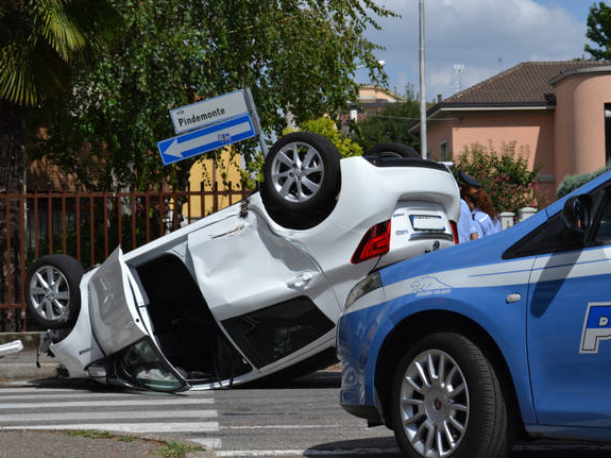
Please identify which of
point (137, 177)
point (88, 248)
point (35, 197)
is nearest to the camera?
point (35, 197)

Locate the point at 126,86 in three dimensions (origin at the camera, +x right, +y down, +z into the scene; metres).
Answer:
(-2.93, -2.33, 16.98)

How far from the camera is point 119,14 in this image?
14.7 metres

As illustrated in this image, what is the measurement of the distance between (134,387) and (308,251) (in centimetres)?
217

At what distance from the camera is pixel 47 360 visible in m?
11.7

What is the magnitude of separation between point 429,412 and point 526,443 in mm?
1350

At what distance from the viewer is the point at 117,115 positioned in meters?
16.7

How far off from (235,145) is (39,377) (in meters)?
7.20

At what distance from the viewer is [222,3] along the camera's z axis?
55.4ft

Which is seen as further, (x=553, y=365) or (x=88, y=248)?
(x=88, y=248)

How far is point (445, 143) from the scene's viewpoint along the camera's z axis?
4347cm

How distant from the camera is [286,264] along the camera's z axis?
8782 millimetres

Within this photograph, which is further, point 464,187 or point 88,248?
point 88,248

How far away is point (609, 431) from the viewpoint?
15.2 ft

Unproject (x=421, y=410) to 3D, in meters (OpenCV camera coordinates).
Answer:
(0.59, 0.93, 5.31)

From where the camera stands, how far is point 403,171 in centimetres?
854

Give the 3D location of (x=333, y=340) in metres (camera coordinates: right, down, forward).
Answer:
(0.23, 0.95, 8.77)

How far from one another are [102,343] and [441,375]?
15.9 feet

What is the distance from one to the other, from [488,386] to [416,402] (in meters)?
0.50

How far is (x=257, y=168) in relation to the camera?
56.8 feet

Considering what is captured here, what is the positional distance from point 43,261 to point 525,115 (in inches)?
1283

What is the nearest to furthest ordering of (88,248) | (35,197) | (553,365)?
(553,365) → (35,197) → (88,248)

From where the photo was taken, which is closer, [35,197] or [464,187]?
[464,187]
